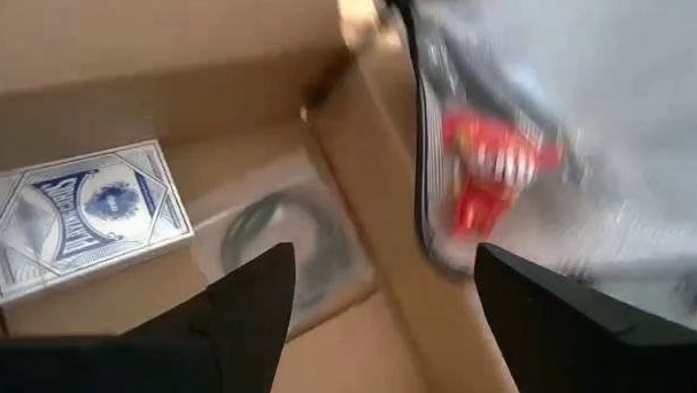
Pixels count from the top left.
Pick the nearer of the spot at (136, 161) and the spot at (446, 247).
The spot at (446, 247)
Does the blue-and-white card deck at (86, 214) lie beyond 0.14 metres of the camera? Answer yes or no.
Yes
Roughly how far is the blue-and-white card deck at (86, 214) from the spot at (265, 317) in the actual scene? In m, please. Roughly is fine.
0.17 metres
